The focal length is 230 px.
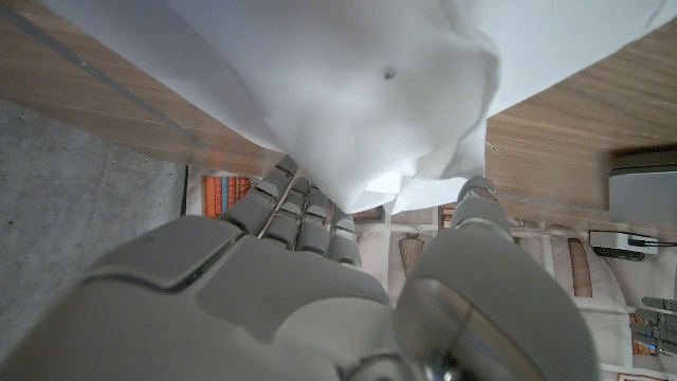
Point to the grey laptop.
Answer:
(643, 191)

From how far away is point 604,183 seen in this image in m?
0.29

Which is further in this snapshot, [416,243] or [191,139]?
[416,243]

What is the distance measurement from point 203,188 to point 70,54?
0.51 metres

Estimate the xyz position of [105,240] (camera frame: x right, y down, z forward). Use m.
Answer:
(-0.496, 0.081, 0.491)

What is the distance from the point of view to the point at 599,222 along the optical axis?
0.58 metres

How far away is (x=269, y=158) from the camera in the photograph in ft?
1.37

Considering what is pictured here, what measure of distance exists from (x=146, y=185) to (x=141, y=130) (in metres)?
0.30

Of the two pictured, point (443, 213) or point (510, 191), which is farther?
point (443, 213)

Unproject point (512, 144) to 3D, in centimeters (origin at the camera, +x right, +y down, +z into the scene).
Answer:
(15.9, -4.7, 22.0)

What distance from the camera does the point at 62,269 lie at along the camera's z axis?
1.369 ft

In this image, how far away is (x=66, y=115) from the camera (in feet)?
1.14

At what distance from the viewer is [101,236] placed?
48.1cm

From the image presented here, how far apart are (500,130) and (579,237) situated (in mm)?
817

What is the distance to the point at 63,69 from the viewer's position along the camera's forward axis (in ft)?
0.68

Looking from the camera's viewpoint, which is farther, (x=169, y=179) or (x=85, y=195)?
(x=169, y=179)

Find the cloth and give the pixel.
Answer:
(339,95)

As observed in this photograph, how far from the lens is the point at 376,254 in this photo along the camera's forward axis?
2.223 ft

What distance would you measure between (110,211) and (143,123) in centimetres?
29.7
